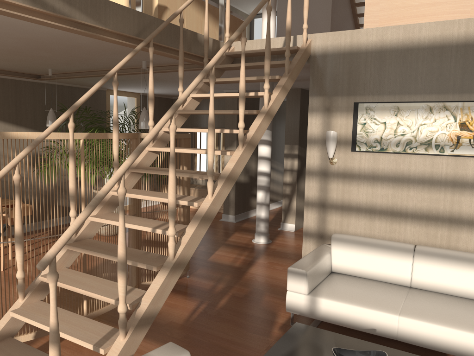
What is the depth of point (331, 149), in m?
4.12
